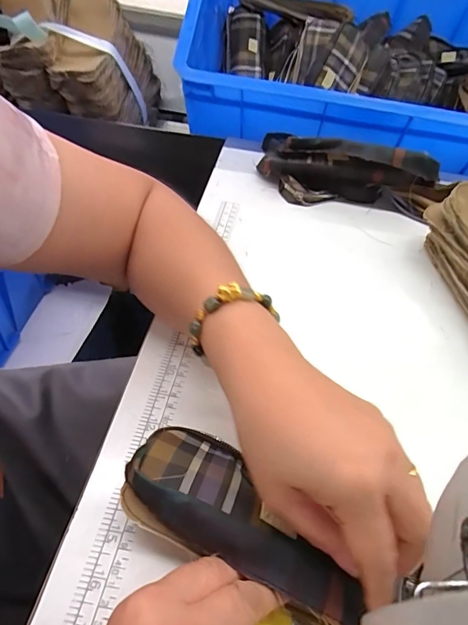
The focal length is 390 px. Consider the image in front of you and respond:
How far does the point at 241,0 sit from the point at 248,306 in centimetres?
66.7

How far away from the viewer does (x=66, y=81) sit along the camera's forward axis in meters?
0.580

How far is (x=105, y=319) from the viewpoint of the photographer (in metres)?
1.104

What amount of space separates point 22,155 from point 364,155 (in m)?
0.364

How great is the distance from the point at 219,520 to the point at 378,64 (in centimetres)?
69.7

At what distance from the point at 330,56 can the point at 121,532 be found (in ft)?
2.175

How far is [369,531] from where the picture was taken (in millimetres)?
165

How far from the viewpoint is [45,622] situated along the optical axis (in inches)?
7.77

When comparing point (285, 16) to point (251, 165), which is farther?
point (285, 16)

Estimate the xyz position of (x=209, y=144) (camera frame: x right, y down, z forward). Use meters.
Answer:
(-0.033, -0.237, 0.618)

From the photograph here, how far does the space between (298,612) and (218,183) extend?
464 millimetres

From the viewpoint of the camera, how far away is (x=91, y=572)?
215 millimetres

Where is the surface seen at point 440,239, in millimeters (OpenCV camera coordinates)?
(217, -68, 407)

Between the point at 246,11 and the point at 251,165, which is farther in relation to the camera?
the point at 246,11

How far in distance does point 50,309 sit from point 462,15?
2.999ft

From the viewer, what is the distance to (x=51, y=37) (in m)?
0.600

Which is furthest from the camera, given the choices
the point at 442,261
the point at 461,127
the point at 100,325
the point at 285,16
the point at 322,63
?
the point at 100,325

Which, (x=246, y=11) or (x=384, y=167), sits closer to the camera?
(x=384, y=167)

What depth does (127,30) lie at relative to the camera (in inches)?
26.23

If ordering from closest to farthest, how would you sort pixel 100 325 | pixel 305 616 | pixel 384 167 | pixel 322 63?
pixel 305 616, pixel 384 167, pixel 322 63, pixel 100 325

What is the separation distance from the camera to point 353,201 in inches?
19.89

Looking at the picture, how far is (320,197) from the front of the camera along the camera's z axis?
50.2cm

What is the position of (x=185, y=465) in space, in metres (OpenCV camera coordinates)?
(-0.029, 0.095, 0.223)
